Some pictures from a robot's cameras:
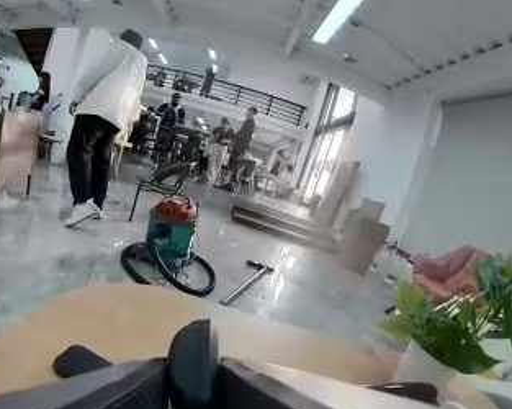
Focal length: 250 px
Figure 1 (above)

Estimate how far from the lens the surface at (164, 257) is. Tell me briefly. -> The surface at (164, 257) sits 138 cm from the camera.
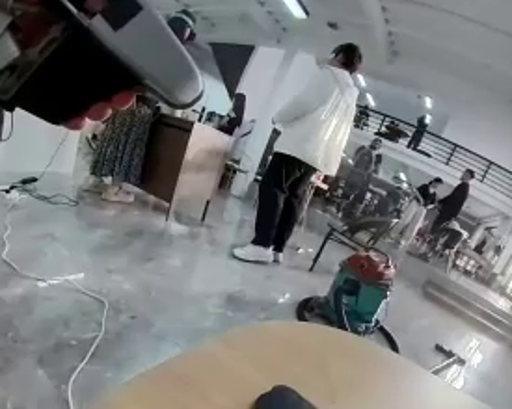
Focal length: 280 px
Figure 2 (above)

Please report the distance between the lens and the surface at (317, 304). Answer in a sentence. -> Looking through the camera, the surface at (317, 304) is about 148 cm away.
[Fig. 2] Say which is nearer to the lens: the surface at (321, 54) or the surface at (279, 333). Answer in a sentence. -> Measured from the camera, the closer of the surface at (321, 54) and the surface at (279, 333) is the surface at (279, 333).
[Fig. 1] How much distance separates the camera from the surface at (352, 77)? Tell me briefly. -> The depth of the surface at (352, 77) is 392 cm.
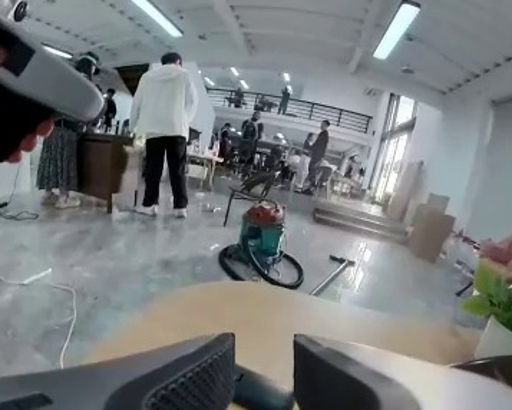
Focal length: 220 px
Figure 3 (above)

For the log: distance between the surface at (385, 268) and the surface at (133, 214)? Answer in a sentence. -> As the crow flies, the surface at (385, 268) to the surface at (133, 214) is 261 cm.
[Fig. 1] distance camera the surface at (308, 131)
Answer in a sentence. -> The photo places the surface at (308, 131) at a depth of 537 cm.
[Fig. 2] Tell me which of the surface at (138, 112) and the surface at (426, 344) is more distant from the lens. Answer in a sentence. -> Given the surface at (138, 112) and the surface at (426, 344), the farther one from the lens is the surface at (138, 112).
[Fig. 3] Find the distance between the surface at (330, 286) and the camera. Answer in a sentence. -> The camera sees the surface at (330, 286) at a depth of 142 cm.
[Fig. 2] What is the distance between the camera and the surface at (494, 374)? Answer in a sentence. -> The surface at (494, 374) appears at a camera distance of 132 cm.
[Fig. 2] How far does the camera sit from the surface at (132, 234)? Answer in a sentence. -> Measured from the camera, the surface at (132, 234) is 175 cm away.
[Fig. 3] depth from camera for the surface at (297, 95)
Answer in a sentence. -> The range from the camera to the surface at (297, 95) is 506 cm.
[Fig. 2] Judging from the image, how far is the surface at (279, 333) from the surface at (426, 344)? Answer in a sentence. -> The 3D distance between the surface at (279, 333) and the surface at (426, 344) comes to 177 cm.
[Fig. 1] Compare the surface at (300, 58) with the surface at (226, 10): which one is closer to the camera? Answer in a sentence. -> For the surface at (300, 58) versus the surface at (226, 10), closer to the camera is the surface at (226, 10).
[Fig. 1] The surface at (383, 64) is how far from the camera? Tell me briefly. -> The scene depth at the surface at (383, 64) is 341 cm.
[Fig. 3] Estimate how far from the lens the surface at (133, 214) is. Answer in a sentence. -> The distance between the lens and the surface at (133, 214) is 204 cm.
